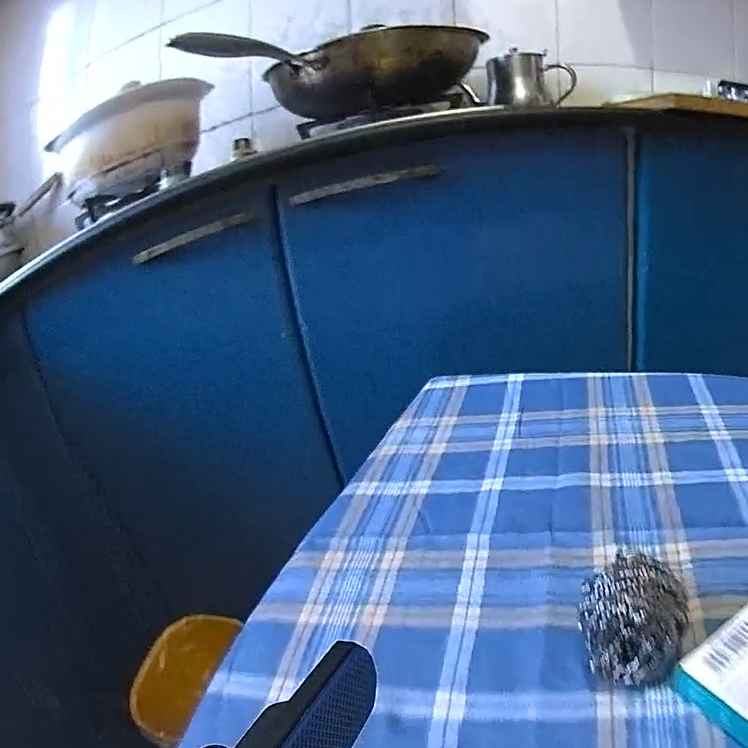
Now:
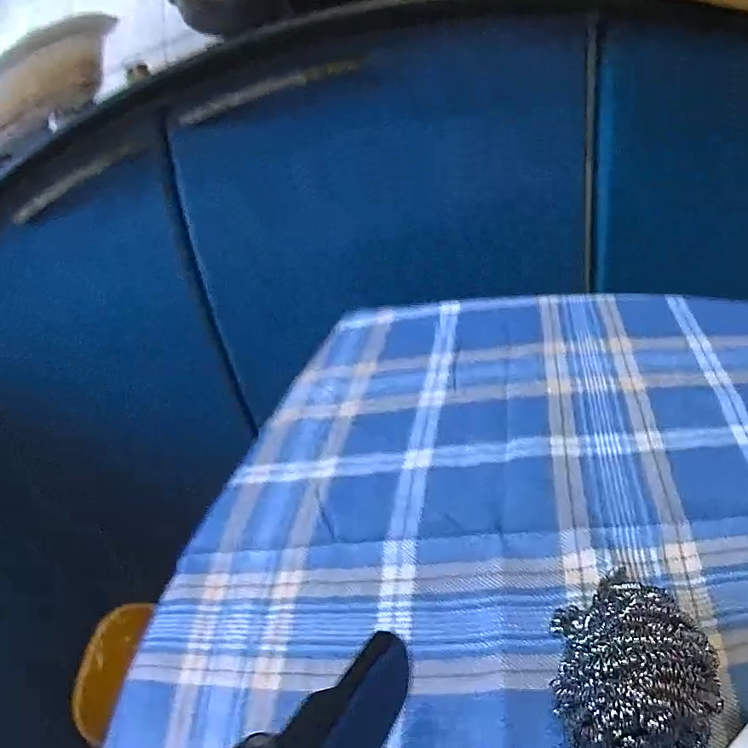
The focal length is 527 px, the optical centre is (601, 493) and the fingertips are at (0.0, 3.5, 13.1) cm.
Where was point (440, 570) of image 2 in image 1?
[506, 553]
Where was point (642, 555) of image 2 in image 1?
[649, 549]
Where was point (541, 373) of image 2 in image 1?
[585, 430]
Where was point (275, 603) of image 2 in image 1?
[382, 571]
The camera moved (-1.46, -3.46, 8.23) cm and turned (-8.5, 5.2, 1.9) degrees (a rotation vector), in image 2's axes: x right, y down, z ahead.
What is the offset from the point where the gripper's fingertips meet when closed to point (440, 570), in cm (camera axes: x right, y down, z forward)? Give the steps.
In image 1: (506, 553)
Lens distortion: small
With the camera's turn undone = (506, 553) rotated by (8.5, -5.2, -1.9) degrees = (457, 479)
Shift in y = 479 - 570 = -91 px
Pixels from centre = 479 - 493 = -14 px
Depth = (focal length * move down - pixels from centre * move ahead) / shift = (527 * (-3.46) - (-14) * 8.23) / (-91) = (-1823.42 - (-115.22)) / (-91) = -1708.2 / (-91) = 18.8 cm
Right of the camera ~ -6.0 cm
Down from the camera ~ 2.8 cm
From the fingertips = (right, down, depth) - fingertips = (-6.0, 2.8, 18.8) - (0.0, 3.5, 13.1) = (-6.0, -0.7, 5.7) cm
Would the fingertips close on that exact spot? no
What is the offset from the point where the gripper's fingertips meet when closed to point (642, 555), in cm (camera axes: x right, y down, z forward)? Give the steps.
In image 1: (649, 549)
Lens distortion: small
With the camera's turn undone = (649, 549) rotated by (8.5, -5.2, -1.9) degrees = (601, 470)
Shift in y = 470 - 555 = -85 px
Pixels from centre = 470 - 493 = -23 px
Depth = (focal length * move down - pixels from centre * move ahead) / shift = (527 * (-3.46) - (-23) * 8.23) / (-85) = (-1823.42 - (-189.29)) / (-85) = -1634.13 / (-85) = 19.2 cm
Right of the camera = (x - centre x) * depth / focal length = (642 - 601) * 19.2 / 527 = 1.5 cm
Down from the camera = (y - centre y) * depth / focal length = (555 - 493) * 19.2 / 527 = 2.3 cm
From the fingertips = (right, down, depth) - fingertips = (1.5, 2.3, 19.2) - (0.0, 3.5, 13.1) = (1.5, -1.2, 6.1) cm
Would the fingertips close on that exact spot? no
